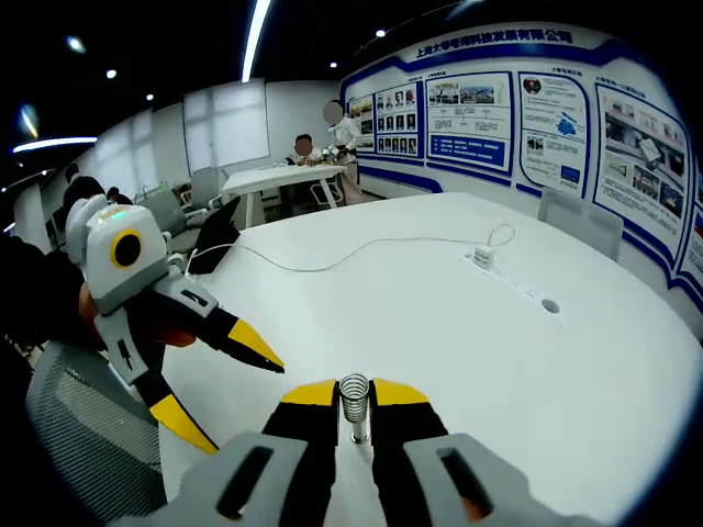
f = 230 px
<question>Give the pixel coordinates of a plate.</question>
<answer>Not in frame.</answer>
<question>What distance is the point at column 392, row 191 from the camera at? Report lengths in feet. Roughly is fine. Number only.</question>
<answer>11</answer>
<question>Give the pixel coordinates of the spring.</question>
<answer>column 353, row 397</answer>
